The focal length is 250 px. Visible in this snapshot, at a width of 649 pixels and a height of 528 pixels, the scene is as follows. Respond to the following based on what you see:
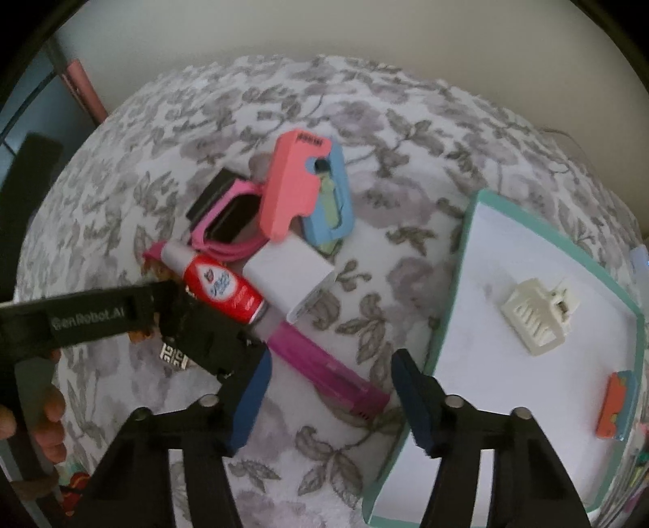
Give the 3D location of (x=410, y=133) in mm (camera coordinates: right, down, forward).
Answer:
(84, -157, 212)

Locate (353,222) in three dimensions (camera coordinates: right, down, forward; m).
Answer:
(0.017, -0.044, 0.168)

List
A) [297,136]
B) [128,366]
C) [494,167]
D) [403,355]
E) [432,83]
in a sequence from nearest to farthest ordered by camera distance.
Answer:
[403,355], [297,136], [128,366], [494,167], [432,83]

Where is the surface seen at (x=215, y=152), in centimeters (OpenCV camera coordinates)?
(-12.2, -14.3, 22.0)

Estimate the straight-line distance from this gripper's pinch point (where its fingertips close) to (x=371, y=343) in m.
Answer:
0.035

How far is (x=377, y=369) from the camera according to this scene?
0.148m

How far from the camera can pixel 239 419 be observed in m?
0.070

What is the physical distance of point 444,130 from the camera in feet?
0.699

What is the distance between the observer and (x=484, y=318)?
0.149 meters

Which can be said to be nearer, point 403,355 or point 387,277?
point 403,355

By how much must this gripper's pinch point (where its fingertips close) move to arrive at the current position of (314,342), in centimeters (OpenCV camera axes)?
(-1.0, -0.2, 2.0)

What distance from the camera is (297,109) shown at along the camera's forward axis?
0.772ft

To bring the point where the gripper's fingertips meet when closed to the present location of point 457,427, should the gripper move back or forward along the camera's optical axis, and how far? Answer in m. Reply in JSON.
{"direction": "back", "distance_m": 0.068}

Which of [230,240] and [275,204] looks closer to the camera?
[275,204]

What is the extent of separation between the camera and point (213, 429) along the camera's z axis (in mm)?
63

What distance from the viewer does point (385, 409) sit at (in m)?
0.139

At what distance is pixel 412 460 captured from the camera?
124mm

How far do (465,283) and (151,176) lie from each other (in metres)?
0.341

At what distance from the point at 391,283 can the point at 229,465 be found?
171 mm

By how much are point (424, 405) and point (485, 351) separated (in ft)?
0.329

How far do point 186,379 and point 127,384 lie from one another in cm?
7.0

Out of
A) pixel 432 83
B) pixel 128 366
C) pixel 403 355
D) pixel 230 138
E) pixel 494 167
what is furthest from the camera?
pixel 432 83

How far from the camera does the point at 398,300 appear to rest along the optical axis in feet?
0.528

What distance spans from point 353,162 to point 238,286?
14.0 centimetres

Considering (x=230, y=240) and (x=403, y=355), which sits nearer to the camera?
(x=403, y=355)

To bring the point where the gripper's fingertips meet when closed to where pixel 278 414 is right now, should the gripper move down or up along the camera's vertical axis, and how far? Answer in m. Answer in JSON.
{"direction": "down", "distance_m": 0.045}
